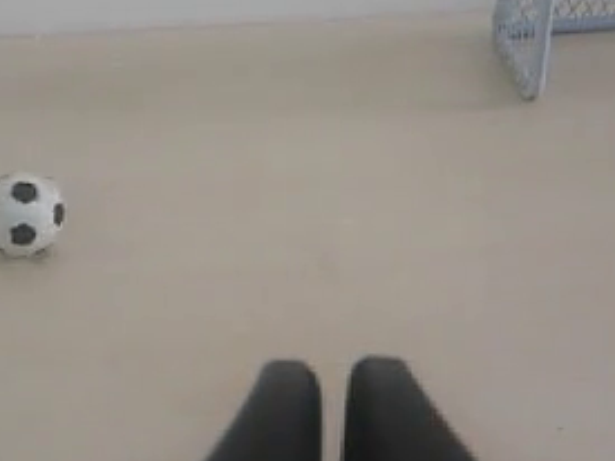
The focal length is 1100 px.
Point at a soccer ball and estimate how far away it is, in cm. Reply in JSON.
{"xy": [19, 213], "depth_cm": 47.1}
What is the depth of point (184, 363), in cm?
41.7
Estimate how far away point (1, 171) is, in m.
0.54
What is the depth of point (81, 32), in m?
0.69
